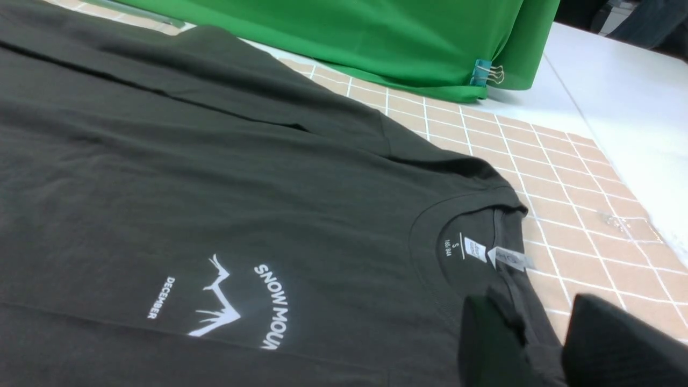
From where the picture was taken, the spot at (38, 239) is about 0.285 metres away.
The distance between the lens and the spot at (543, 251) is 0.399 metres.
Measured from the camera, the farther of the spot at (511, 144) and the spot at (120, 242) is the spot at (511, 144).
